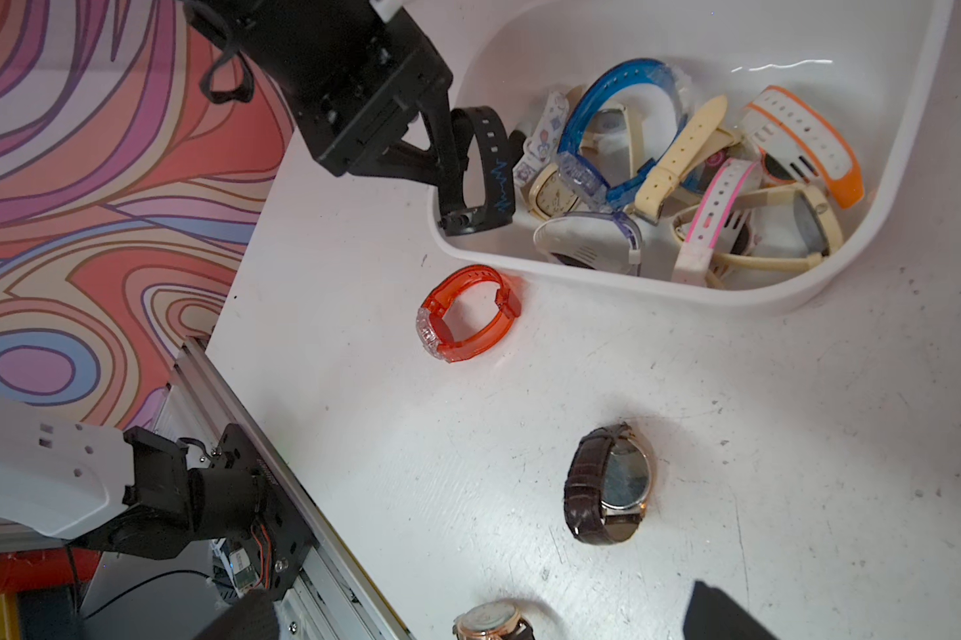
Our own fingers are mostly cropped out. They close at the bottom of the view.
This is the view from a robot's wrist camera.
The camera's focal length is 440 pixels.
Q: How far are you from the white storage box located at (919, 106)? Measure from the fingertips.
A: 22 cm
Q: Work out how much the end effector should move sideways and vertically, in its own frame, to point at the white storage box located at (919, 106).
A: right 16 cm, then up 9 cm
